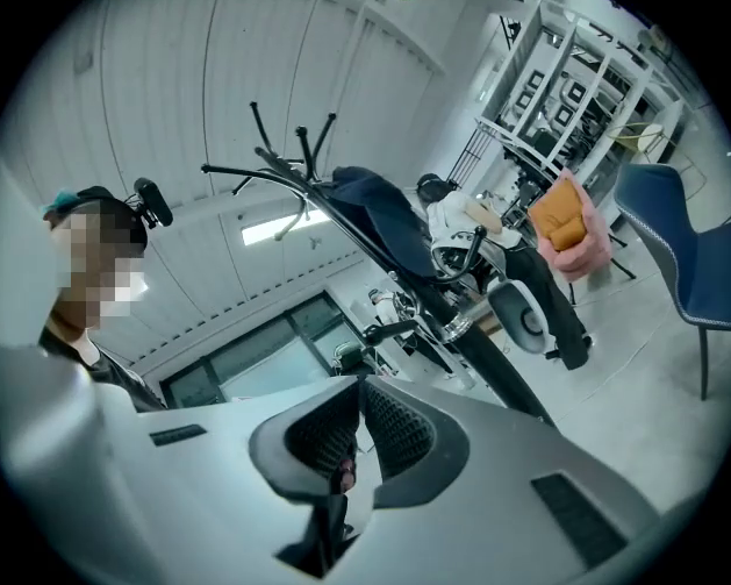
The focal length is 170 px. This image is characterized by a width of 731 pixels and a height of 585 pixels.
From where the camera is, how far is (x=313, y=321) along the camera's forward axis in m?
3.272

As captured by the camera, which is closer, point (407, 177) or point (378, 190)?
point (378, 190)

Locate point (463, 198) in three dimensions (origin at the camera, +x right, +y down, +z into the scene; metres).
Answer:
(0.499, -0.479, 0.765)

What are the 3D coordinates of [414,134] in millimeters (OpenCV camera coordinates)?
(774, -2473, 2138)

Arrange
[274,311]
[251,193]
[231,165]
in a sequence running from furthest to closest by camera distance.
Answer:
[274,311]
[251,193]
[231,165]

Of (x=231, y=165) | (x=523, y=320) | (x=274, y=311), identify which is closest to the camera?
(x=523, y=320)

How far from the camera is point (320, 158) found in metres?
1.647

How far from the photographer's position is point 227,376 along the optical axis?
2266mm

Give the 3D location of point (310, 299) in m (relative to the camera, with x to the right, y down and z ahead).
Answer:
(-1.124, 0.145, 3.515)

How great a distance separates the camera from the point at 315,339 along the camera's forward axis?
3.107 meters

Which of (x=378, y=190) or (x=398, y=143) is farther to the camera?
(x=398, y=143)

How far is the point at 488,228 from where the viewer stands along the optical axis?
2.386ft

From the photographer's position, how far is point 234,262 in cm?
185.2

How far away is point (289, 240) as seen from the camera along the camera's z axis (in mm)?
2302

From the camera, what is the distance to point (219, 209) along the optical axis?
118.2cm

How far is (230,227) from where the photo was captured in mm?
1507

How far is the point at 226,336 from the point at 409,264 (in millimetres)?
3289

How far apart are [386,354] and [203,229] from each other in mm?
2936

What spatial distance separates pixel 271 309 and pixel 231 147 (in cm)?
247.2

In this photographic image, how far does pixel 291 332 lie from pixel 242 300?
1.039 metres

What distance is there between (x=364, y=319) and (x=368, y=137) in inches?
106.79

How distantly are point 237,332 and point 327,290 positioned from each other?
1.821 metres

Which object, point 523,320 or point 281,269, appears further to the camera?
point 281,269
